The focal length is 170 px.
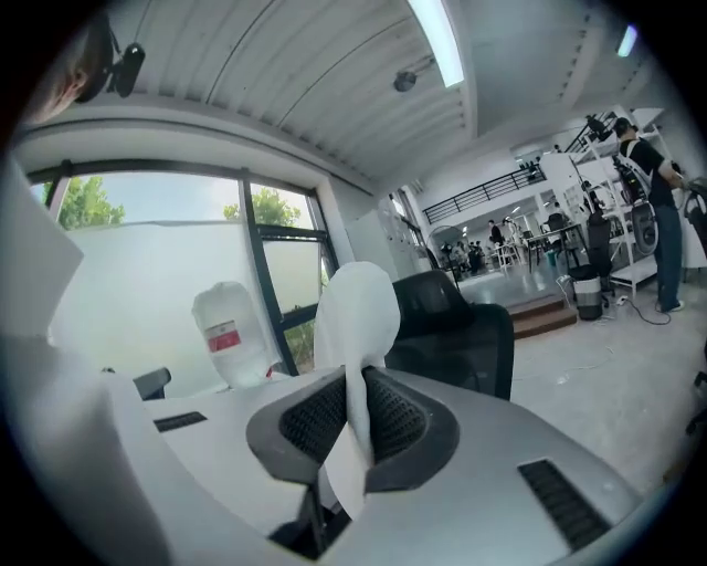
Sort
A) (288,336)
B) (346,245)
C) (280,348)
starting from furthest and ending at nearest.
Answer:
(346,245) → (288,336) → (280,348)

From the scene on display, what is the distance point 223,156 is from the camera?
1006mm

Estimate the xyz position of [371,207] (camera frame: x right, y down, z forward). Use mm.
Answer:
(257, -1268, 2597)

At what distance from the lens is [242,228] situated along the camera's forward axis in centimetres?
124.8

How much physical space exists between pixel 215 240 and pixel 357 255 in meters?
1.330

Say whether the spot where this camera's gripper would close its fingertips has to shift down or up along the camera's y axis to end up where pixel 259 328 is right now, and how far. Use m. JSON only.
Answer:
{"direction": "down", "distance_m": 0.157}

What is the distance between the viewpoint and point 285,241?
158.6 cm

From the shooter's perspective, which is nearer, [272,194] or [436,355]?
[436,355]

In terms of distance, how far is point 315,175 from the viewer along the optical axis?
174.4 cm

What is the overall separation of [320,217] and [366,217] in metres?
0.664

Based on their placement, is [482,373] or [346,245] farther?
[346,245]

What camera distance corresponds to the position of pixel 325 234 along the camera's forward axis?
194.1 centimetres

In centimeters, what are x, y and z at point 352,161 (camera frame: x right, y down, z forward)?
(-4.5, -173.3, 205.4)

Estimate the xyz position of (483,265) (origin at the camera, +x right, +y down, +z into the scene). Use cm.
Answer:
(456.8, -65.6, 512.4)

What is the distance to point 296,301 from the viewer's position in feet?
5.168

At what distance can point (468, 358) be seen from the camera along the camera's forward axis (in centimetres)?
34.2

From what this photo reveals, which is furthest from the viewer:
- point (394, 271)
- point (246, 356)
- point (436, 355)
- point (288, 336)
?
point (394, 271)

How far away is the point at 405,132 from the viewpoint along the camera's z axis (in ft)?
5.464

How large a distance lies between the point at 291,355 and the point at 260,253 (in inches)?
34.35

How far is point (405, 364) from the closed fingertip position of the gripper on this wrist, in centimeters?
41.0

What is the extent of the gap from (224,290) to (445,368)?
830mm

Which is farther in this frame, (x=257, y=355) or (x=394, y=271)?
(x=394, y=271)

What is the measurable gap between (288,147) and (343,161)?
90.4 cm

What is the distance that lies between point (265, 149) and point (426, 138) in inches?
83.47

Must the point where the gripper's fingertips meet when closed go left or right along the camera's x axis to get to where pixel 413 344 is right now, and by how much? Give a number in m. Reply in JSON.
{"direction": "right", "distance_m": 0.170}

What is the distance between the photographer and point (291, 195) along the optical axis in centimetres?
182.2

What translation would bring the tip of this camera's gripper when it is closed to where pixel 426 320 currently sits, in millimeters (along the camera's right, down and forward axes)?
(196, 43, 314)
